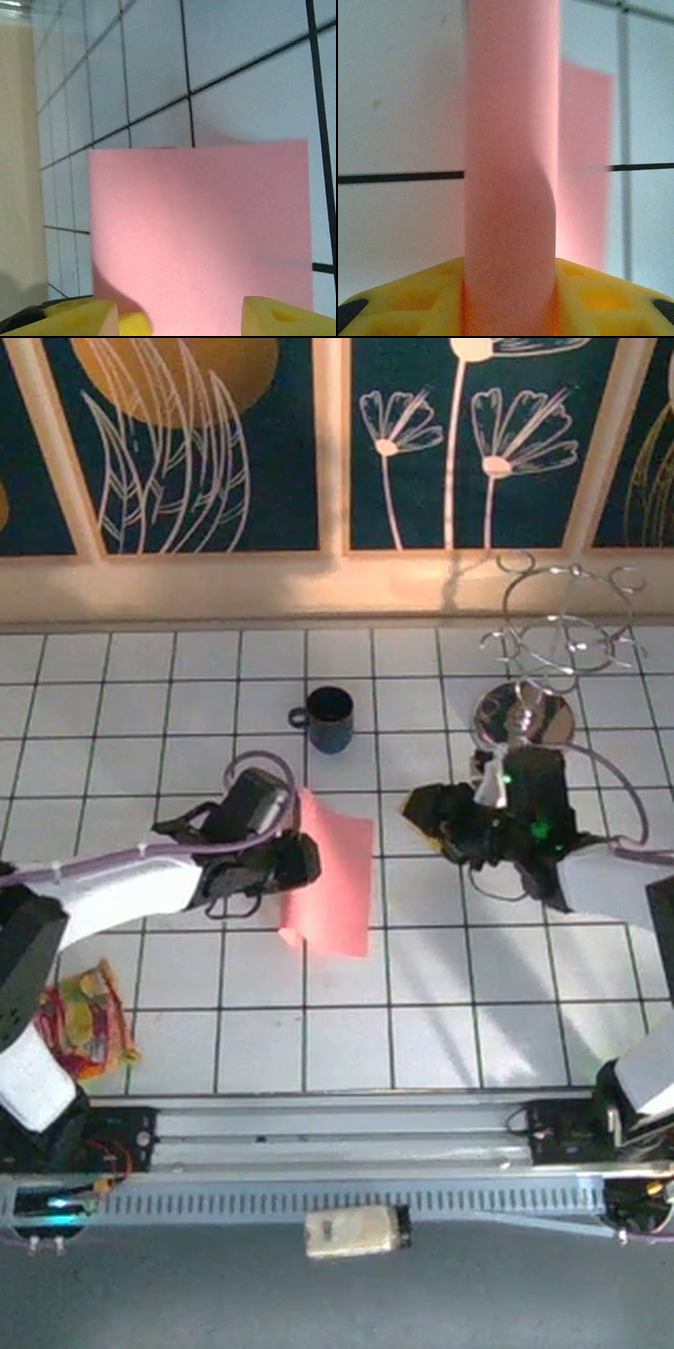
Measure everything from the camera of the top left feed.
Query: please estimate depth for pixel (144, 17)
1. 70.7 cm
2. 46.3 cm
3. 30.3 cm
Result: 3.
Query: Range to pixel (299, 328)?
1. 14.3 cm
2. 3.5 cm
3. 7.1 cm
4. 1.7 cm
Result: 3.
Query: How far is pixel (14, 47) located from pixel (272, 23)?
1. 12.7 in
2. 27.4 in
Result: 2.
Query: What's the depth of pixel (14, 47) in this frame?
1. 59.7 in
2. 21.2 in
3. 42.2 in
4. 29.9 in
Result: 4.
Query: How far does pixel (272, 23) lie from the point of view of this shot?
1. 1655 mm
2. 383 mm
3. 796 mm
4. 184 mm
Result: 4.
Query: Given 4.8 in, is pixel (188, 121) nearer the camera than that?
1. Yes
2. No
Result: 2.
